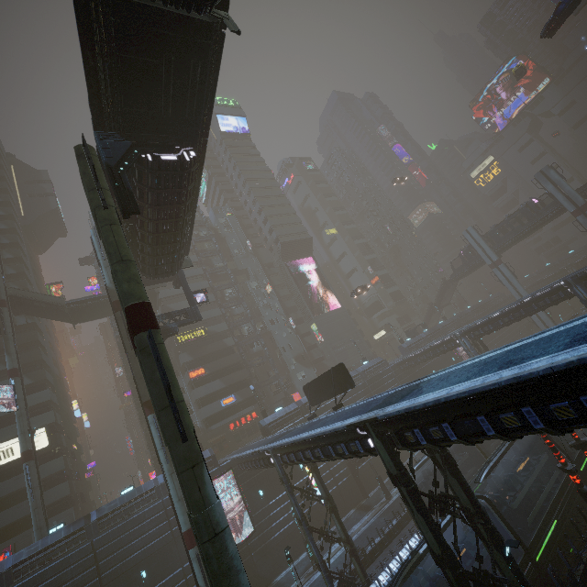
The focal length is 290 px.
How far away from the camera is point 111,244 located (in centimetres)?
1075

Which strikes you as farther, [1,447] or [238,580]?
[1,447]

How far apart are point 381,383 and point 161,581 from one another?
34.7m

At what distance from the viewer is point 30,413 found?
38.7 meters

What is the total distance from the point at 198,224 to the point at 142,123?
52.2m

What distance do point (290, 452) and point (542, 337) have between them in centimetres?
1745

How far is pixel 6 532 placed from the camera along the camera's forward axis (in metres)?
32.9

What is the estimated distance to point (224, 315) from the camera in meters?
54.7

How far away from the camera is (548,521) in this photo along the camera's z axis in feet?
55.0

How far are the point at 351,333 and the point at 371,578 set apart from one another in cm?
4493

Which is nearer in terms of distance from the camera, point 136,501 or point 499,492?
point 499,492

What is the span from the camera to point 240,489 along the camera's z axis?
32.4m

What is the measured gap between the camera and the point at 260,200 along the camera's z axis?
229ft

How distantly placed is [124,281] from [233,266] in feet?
175

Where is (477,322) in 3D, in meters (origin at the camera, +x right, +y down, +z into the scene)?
(22.97, 3.61, 36.66)

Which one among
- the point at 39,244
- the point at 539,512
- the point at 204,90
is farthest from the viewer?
the point at 39,244

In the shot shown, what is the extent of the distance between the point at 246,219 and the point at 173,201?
56349 millimetres

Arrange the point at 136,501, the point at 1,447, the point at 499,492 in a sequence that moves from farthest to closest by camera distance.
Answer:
the point at 1,447 → the point at 136,501 → the point at 499,492

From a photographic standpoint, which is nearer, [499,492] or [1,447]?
[499,492]

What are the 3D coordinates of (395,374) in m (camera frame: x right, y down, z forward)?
(16.93, 13.44, 48.59)

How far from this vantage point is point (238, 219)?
73375mm

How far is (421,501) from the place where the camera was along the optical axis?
37.8 ft

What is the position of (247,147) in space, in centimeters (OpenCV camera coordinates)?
(-1242, -3922, 7869)
